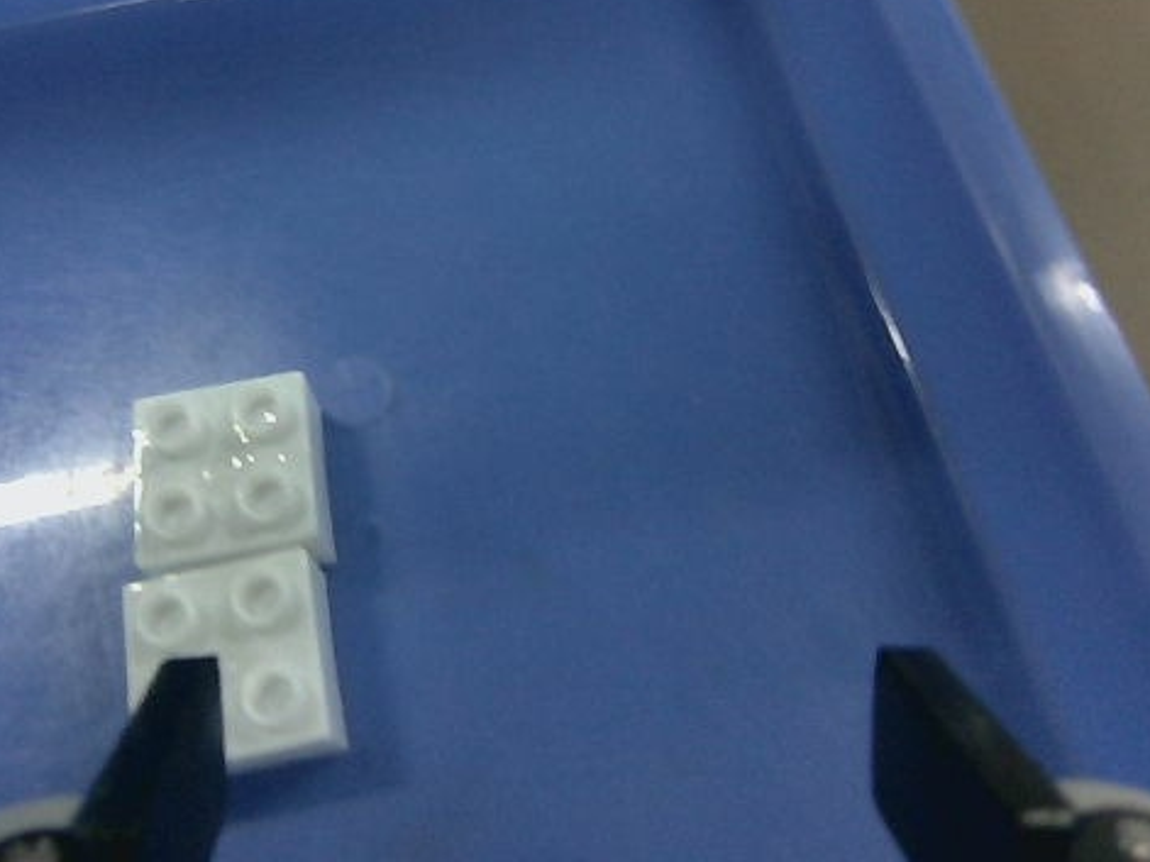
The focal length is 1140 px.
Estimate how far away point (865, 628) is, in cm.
20.1
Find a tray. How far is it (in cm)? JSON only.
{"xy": [543, 106], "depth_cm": 25.9}
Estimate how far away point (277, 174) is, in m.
0.256
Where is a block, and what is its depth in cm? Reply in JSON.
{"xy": [255, 611], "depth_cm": 19.1}
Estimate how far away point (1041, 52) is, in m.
0.259
